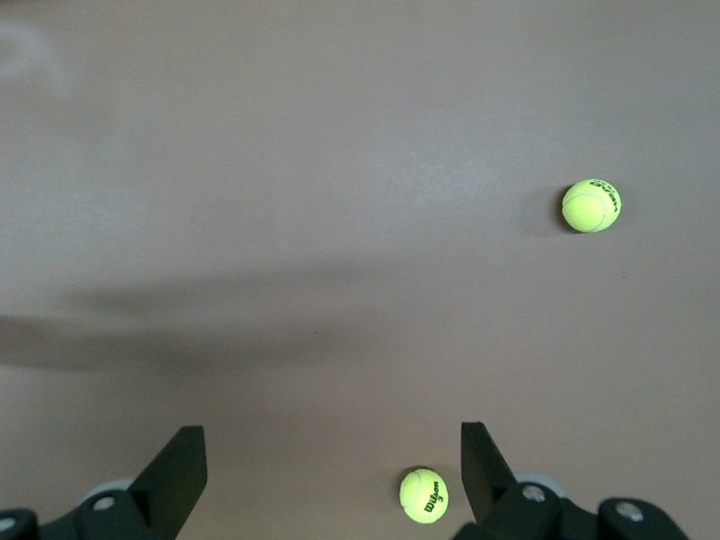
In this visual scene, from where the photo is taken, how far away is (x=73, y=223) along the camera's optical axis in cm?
60.9

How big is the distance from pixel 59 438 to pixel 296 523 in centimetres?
38.1

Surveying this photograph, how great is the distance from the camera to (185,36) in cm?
57.2

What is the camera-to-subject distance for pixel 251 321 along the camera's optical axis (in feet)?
2.028

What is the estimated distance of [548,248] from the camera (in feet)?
1.933

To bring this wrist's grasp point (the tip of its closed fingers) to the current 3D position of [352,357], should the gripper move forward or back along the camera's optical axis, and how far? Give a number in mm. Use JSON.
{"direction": "forward", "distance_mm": 455}

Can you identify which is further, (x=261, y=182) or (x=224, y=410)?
(x=224, y=410)

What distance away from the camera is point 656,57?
0.551 m

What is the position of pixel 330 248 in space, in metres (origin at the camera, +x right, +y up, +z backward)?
(-0.045, 0.033, -0.601)

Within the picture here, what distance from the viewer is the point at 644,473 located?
2.040 feet

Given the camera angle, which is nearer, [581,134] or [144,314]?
[581,134]

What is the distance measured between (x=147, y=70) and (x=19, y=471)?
627 mm

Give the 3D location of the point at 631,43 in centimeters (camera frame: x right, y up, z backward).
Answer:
(34.3, 29.2, -55.0)

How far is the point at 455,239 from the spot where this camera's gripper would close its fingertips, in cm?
46.3

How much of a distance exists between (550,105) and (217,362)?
22.72 inches

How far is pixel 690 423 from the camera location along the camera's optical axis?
610mm

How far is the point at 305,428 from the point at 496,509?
0.570m

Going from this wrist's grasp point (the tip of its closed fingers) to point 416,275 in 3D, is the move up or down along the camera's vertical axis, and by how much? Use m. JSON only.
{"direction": "up", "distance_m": 0.055}

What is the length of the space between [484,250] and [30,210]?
2.090ft

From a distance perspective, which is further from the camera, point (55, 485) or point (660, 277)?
point (55, 485)

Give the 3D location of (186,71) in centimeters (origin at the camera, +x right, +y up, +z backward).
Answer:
(-23.6, 26.8, -57.8)

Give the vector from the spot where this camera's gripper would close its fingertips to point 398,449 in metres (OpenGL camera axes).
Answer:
(0.063, -0.199, -0.469)

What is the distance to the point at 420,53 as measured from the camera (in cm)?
56.4

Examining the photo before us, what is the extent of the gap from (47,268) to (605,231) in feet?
2.564

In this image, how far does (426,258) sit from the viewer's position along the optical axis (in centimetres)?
59.8
